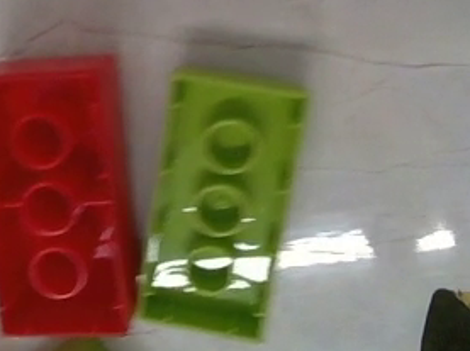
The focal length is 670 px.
Question: To close the gap between the lime brick @ (224, 199) and the red brick @ (51, 192) by moving only the lime brick @ (224, 199), which way should the arm slide it in the image, right or left?
Answer: left

Question: Reading the image from its right edge, does the lime brick @ (224, 199) come later than the red brick @ (51, 192)?
Answer: no

